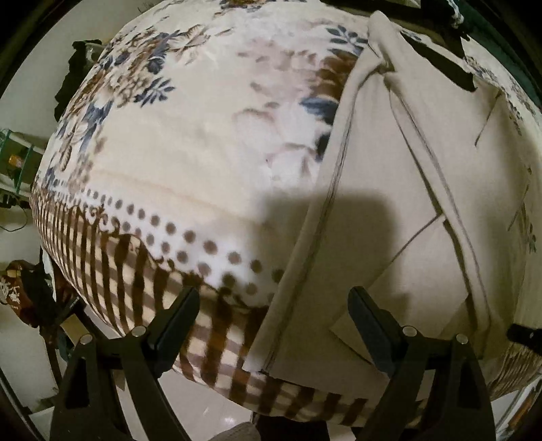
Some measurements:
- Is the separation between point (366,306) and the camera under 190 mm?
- yes
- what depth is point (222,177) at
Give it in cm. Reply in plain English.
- Point (222,177) appears at a camera distance of 16.5 cm.
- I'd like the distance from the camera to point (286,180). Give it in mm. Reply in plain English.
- Point (286,180) is at a depth of 160 mm.
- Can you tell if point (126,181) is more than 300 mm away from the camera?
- no
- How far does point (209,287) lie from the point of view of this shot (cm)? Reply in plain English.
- Point (209,287) has a depth from the camera of 15.5 cm.
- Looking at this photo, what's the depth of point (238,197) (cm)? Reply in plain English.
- Point (238,197) is at a depth of 16.1 cm.
